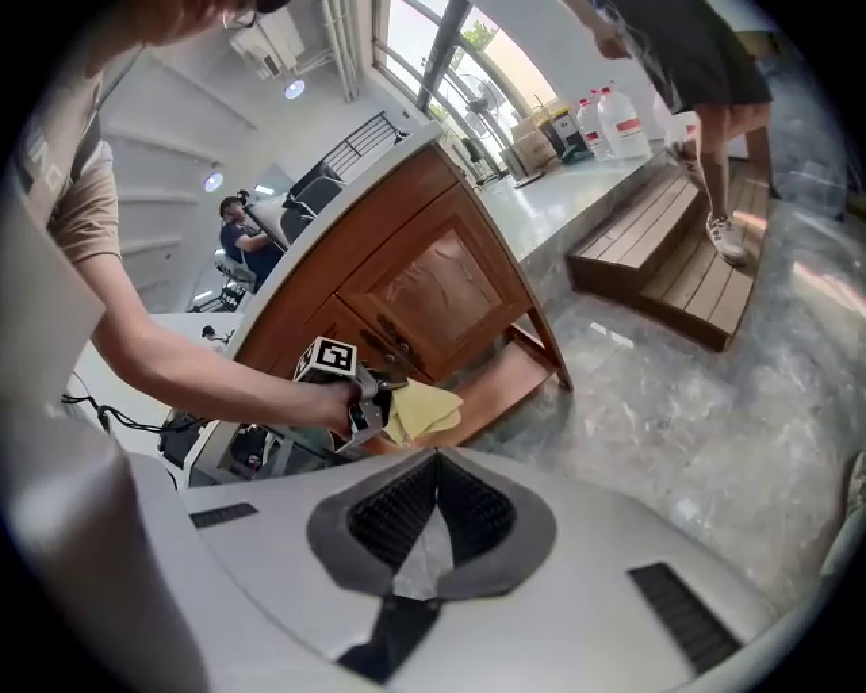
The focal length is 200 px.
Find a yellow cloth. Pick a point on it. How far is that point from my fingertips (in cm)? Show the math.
Where the fingertips would meet: at (426, 442), depth: about 10.7 cm
Yellow cloth: at (422, 410), depth: about 39.0 cm
Forward = object depth - fingertip depth = 39.0 - 10.7 = 28.3 cm
Right of the fingertips: about -2.4 cm
Down from the fingertips: about 7.4 cm
Distance = sqrt(forward^2 + right^2 + down^2) = sqrt(28.3^2 + (-2.4)^2 + 7.4^2) = 29.3 cm
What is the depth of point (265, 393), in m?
0.194
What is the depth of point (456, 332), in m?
0.408
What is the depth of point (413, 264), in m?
0.327
